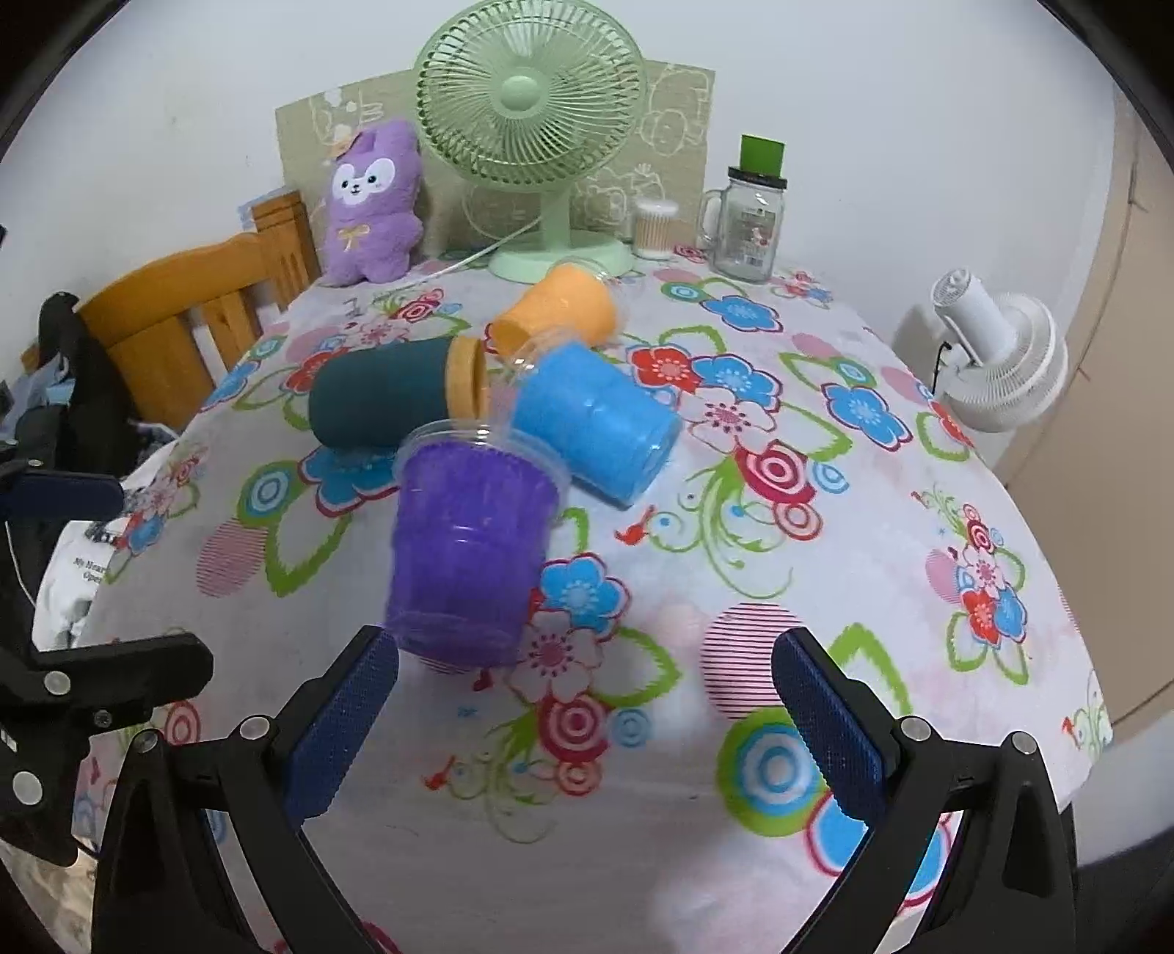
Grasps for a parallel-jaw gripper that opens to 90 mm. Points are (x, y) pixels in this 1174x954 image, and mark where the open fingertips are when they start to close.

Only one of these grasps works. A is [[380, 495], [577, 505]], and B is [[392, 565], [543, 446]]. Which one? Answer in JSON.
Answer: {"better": "A", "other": "slips"}

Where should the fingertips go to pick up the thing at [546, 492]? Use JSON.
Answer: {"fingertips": [[370, 503], [565, 542]]}

